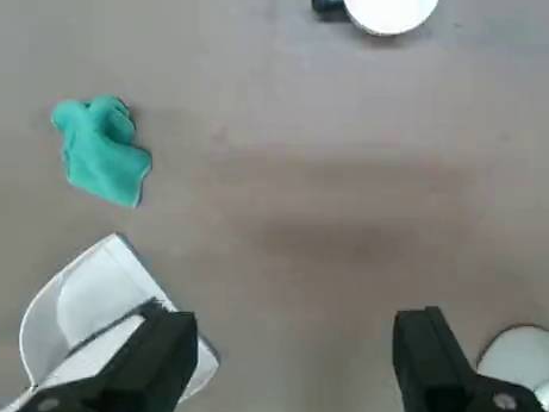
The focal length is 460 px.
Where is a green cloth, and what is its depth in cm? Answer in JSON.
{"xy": [105, 167], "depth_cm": 51.0}
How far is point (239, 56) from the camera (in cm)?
53.0
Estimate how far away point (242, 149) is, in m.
0.55
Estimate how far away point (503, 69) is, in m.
0.53
